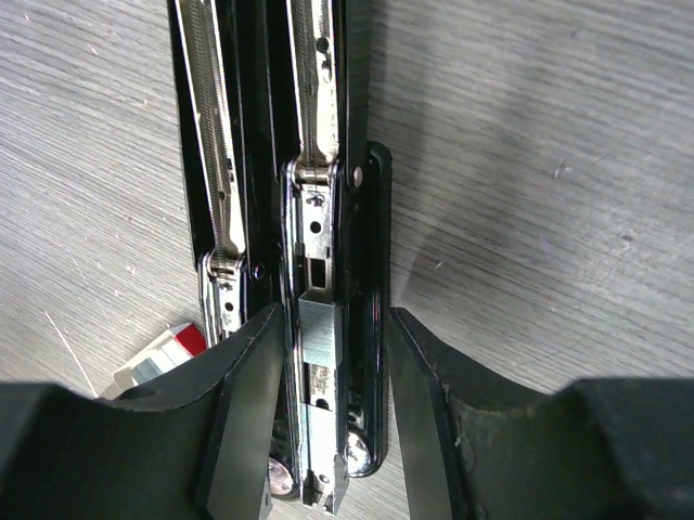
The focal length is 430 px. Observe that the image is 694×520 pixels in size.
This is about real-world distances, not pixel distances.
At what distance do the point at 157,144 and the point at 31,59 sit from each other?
70mm

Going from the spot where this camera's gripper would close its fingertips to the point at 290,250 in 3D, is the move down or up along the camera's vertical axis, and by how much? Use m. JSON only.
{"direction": "up", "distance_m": 0.022}

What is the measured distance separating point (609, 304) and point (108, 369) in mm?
264

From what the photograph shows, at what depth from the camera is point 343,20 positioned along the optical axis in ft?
0.345

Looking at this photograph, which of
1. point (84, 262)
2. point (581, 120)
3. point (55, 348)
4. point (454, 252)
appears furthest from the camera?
point (55, 348)

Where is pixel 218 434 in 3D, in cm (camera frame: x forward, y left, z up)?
(7.2, 2.1, -2.9)

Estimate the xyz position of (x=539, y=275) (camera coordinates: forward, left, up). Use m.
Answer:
(0.135, -0.063, -0.003)

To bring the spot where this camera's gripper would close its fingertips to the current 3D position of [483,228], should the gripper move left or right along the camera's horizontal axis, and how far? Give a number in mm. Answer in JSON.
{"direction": "right", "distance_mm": 48}

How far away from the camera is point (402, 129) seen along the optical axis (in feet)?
0.439

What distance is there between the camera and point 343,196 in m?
0.123

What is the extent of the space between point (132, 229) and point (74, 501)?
0.596ft

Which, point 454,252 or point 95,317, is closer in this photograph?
point 454,252

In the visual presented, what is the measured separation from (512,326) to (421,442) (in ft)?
0.250

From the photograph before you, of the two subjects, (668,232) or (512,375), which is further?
(512,375)

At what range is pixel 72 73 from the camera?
17.6 cm

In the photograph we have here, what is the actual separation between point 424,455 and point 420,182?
0.281ft

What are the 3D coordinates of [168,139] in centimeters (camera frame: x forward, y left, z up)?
(17.1, 7.0, 5.1)

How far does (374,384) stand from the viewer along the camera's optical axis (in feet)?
0.524

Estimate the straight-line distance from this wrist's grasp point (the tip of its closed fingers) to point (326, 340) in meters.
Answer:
0.012

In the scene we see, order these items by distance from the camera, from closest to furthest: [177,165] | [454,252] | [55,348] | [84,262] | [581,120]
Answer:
1. [581,120]
2. [454,252]
3. [177,165]
4. [84,262]
5. [55,348]

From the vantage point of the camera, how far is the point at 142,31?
0.155 m

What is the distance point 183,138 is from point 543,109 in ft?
0.352

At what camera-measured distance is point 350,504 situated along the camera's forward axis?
22.0cm

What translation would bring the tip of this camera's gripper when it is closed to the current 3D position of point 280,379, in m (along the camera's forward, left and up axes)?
(0.001, 0.019, -0.023)

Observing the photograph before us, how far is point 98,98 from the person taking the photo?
0.176 metres

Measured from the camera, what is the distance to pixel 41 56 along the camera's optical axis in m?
0.179

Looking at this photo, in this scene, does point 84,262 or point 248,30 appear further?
point 84,262
